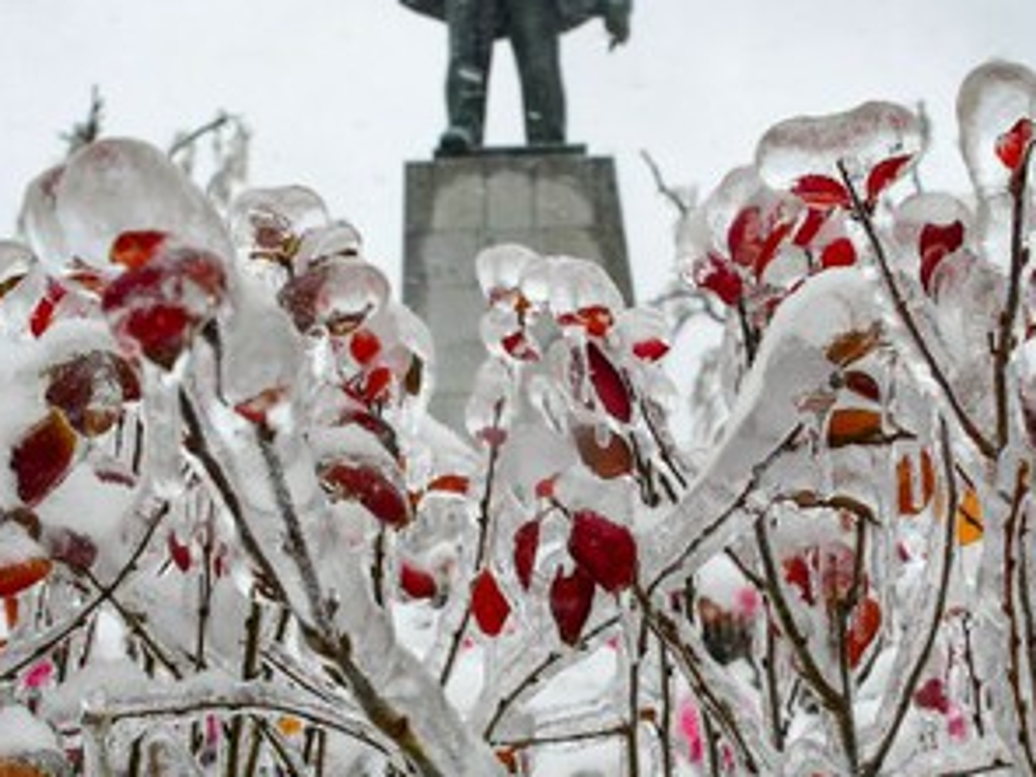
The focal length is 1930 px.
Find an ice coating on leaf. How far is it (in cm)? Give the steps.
Position in the image: (117, 204)
Endpoints: (22, 211), (215, 208)
Apparent size = sqrt((215 - 22)^2 + (211 - 208)^2) = 193 px
Real size ≈ 3.5 cm
Distance from the camera = focal length * real size / apparent size = 1930 * 3.5 / 193 = 35.0 cm
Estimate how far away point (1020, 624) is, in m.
0.418
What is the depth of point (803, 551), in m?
0.482
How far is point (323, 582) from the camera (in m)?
0.353
